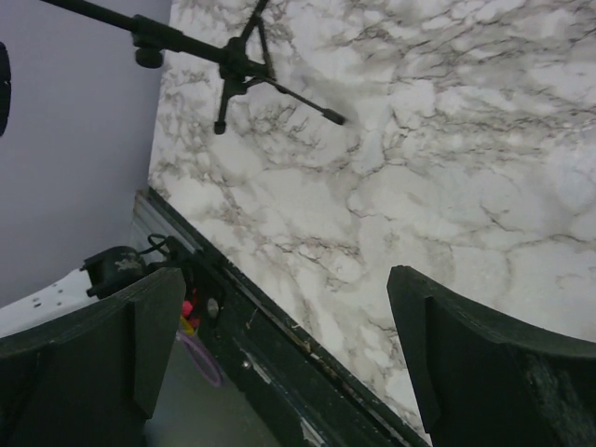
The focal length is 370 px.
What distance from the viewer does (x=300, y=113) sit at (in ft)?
1.322

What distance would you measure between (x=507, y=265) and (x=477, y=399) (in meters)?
0.207

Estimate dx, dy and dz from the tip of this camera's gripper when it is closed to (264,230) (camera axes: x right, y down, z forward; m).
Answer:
(-0.039, -0.013, 0.308)

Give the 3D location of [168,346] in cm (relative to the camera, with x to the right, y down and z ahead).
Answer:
(-4.7, 4.3, 12.9)

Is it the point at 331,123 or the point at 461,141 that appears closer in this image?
the point at 461,141

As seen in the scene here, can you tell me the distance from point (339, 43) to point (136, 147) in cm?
52.9

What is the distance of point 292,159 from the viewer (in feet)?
1.359

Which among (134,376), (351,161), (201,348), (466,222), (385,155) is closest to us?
(134,376)

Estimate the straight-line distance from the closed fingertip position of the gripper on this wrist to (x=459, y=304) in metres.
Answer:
0.071

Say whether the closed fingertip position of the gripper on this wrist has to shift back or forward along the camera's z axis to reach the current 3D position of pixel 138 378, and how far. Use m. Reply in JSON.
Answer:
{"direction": "back", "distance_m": 0.043}

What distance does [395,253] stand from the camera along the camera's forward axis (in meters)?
0.319

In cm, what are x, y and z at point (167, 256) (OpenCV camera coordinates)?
(-23.1, 5.4, 63.2)

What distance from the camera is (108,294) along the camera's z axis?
1.582 ft

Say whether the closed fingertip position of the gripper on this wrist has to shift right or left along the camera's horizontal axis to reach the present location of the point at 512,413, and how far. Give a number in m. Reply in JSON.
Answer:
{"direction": "right", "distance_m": 0.044}

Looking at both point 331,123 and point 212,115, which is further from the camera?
point 212,115

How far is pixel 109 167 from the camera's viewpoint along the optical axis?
2.362 feet

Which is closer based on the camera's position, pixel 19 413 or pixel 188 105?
pixel 19 413

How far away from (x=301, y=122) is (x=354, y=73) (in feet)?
0.267

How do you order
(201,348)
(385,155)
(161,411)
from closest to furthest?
1. (385,155)
2. (201,348)
3. (161,411)

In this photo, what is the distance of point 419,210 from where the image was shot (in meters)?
0.301

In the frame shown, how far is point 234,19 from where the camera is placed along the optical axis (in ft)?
1.616

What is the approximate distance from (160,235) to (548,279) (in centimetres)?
56.4

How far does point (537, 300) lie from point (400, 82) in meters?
0.199

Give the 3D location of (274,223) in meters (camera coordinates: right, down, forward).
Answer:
(-0.032, -0.002, 0.442)

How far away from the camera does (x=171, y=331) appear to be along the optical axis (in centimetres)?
13.2

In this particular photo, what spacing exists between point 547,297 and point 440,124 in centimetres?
14.5

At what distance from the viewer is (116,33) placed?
2.082 ft
